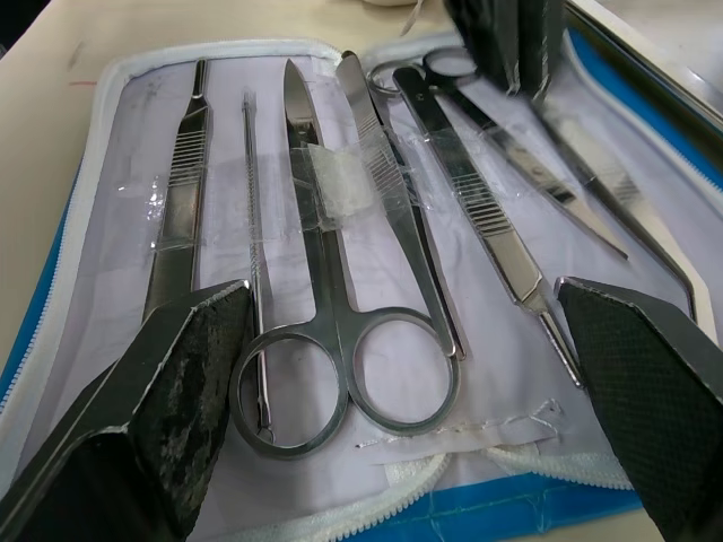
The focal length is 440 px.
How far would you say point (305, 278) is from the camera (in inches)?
4.30

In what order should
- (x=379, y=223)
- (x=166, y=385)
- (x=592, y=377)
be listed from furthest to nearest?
1. (x=379, y=223)
2. (x=592, y=377)
3. (x=166, y=385)

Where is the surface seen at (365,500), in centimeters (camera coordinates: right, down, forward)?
(0.1, 4.2, 8.0)

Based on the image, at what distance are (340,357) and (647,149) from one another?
0.118 meters

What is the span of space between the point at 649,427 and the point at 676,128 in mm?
120

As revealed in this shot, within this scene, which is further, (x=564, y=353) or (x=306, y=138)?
(x=306, y=138)

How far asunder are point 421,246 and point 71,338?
0.083 metres

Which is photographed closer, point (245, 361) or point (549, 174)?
point (245, 361)

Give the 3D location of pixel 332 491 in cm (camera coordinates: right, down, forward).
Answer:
(-0.5, 4.1, 8.1)

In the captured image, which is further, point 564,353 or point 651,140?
point 651,140

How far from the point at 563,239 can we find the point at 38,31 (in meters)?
0.244

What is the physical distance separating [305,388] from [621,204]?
0.098 metres

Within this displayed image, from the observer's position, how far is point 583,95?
0.524ft

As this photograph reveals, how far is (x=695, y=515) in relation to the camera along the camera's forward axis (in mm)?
61

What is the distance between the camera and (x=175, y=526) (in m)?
0.063

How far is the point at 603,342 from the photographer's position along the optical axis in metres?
0.081

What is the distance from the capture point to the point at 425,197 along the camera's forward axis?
12.5 cm

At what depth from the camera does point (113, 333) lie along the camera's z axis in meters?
0.098

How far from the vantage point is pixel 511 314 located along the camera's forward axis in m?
0.103

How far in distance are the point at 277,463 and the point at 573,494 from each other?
0.055 m

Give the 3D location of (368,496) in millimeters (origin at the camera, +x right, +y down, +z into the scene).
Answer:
(1, 42, 81)

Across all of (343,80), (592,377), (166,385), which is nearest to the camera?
(166,385)

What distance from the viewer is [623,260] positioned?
4.35 inches
